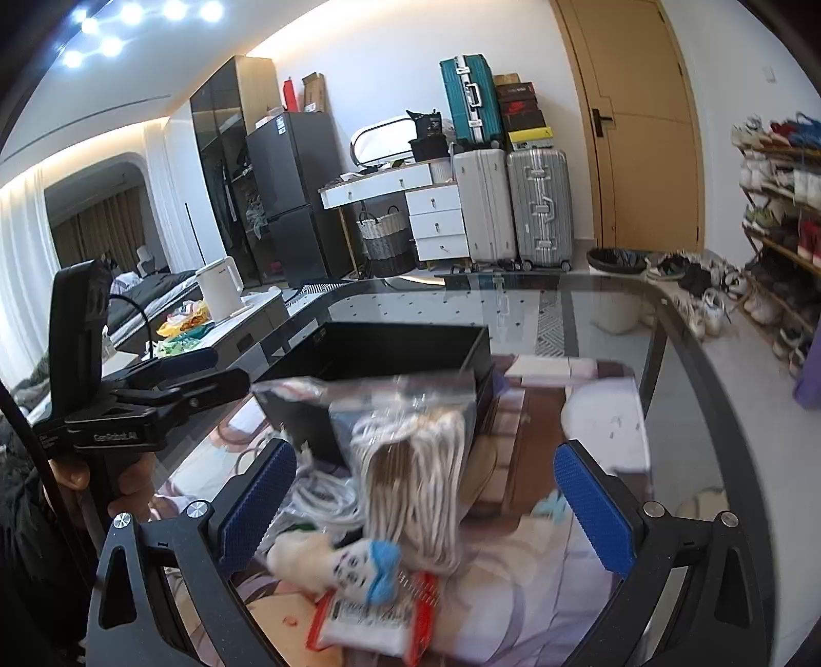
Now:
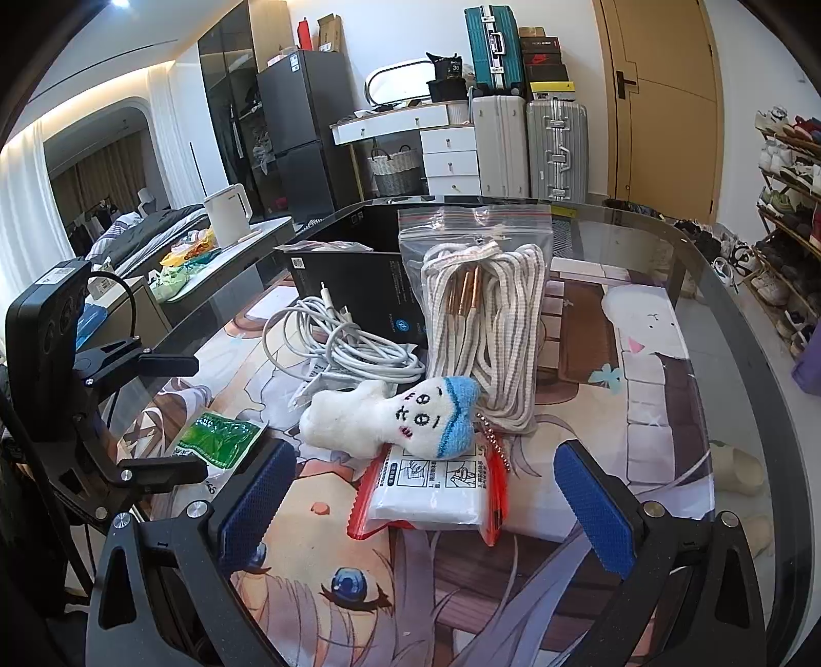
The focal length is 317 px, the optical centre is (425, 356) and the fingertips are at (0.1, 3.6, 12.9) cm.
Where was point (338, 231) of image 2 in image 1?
[303, 353]
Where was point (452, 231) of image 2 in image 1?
[378, 403]
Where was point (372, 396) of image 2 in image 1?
[319, 548]
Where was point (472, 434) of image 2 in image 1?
[395, 589]
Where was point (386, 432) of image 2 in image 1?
[329, 581]
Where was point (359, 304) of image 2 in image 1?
[318, 441]
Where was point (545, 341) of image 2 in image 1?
[493, 470]
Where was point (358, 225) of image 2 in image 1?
[321, 343]
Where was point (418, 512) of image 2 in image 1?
[354, 642]
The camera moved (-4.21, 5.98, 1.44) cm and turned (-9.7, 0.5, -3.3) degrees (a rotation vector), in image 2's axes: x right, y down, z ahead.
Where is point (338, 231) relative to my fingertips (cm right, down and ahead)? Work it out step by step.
Match in image 1: (303, 353)
Lens distortion: too large to triangulate
Depth ~ 27.5 cm
Right of the camera ~ -8.3 cm
Down from the camera ~ -11.8 cm
From the fingertips = (right, down, depth) - fingertips = (-8.3, -11.8, 27.5) - (0.1, 3.6, 12.9) = (-8.4, -15.4, 14.6) cm
Between the fingers? no
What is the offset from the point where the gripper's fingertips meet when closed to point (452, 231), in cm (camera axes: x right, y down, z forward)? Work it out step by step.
Match in image 1: (378, 403)
Lens distortion: too large to triangulate
Depth ~ 15.3 cm
Right of the camera ~ 1.4 cm
Down from the camera ~ -6.4 cm
From the fingertips = (right, down, depth) - fingertips = (1.4, -6.4, 15.3) - (0.1, 3.6, 12.9) = (1.3, -10.0, 2.4) cm
Between the fingers? no
